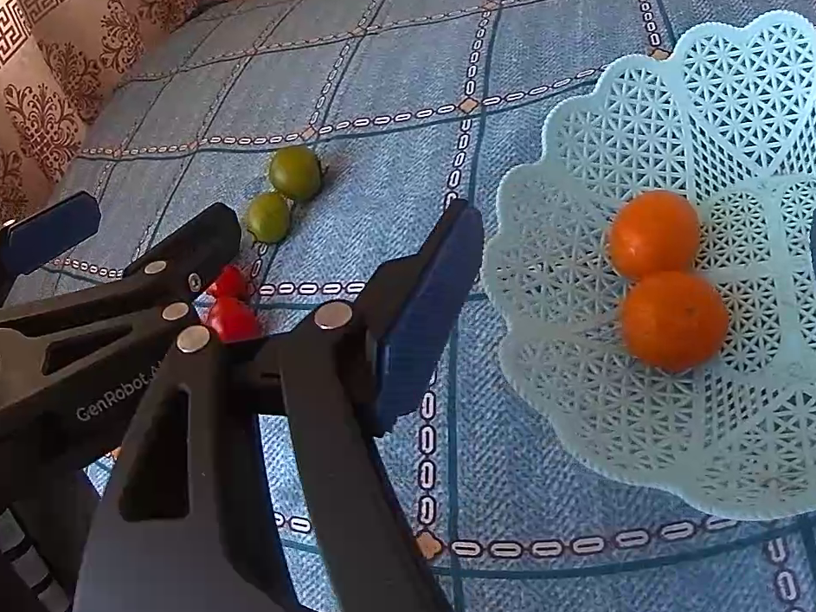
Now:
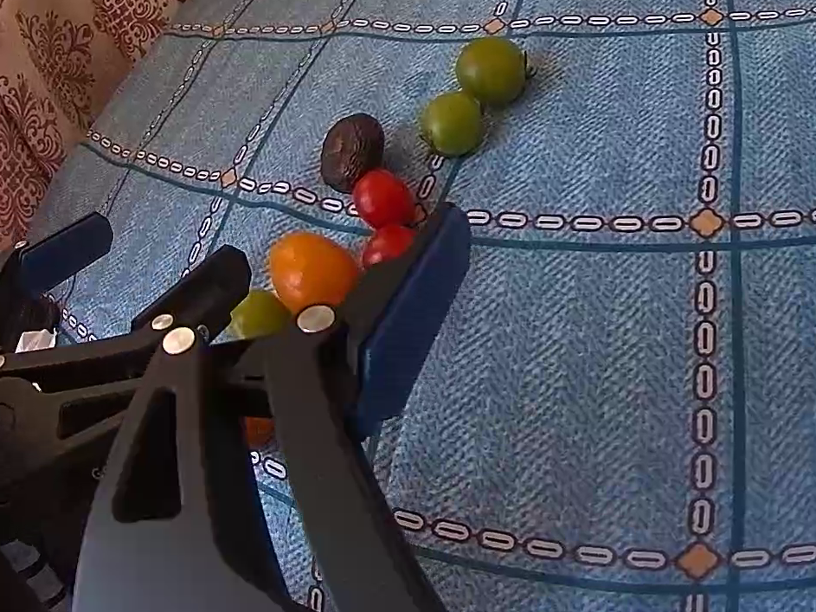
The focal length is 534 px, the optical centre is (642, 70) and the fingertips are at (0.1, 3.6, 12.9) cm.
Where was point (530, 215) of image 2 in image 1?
[320, 284]
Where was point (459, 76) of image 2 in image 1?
[272, 180]
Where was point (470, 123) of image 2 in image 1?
[280, 216]
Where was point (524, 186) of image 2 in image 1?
[317, 262]
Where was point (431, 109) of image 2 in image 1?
[251, 209]
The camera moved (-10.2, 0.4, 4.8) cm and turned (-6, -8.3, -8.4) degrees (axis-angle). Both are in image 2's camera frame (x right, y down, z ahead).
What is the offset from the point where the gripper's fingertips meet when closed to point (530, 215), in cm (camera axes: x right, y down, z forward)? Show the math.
Same point in image 1: (320, 284)
Lens distortion: too large to triangulate
Estimated depth ≈ 21.4 cm
Right of the camera ≈ -4.7 cm
Down from the camera ≈ 6.0 cm
From the fingertips = (right, down, depth) - fingertips = (-4.7, 6.0, 21.4) - (0.1, 3.6, 12.9) = (-4.8, 2.4, 8.5) cm
If I closed now, would that point be between the fingertips? no
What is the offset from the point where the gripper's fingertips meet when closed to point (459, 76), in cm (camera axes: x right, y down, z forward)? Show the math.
Same point in image 1: (272, 180)
Lens distortion: too large to triangulate
Estimated depth ≈ 25.0 cm
Right of the camera ≈ -8.9 cm
Down from the camera ≈ 0.3 cm
From the fingertips = (right, down, depth) - fingertips = (-8.9, 0.3, 25.0) - (0.1, 3.6, 12.9) = (-9.0, -3.3, 12.1) cm
If I closed now, would that point be between the fingertips? no
